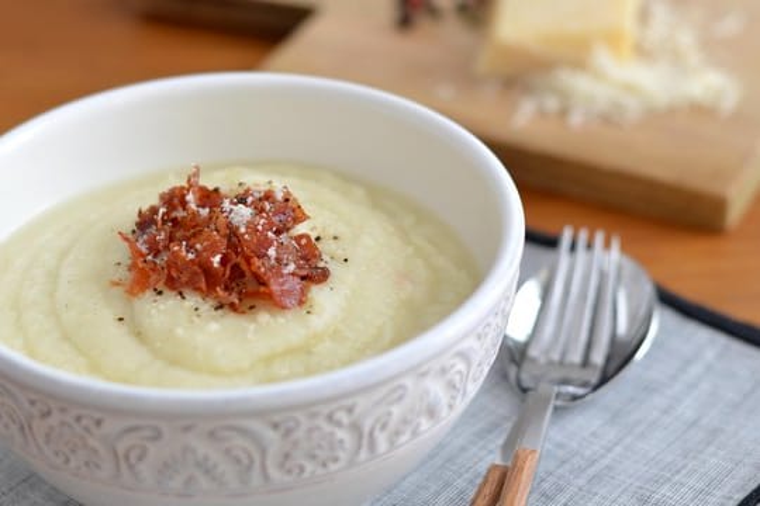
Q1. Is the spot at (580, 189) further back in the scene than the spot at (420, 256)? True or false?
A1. true

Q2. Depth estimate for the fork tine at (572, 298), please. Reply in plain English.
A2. Its depth is about 477 mm.

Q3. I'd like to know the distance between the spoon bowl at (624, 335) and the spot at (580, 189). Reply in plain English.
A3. Somewhere around 111 mm.

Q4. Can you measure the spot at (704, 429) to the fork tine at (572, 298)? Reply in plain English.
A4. About 51 mm, straight-line.

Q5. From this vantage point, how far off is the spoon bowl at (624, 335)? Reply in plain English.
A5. Around 472 mm.

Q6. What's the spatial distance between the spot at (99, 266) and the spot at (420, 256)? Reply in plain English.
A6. Close to 78 mm.

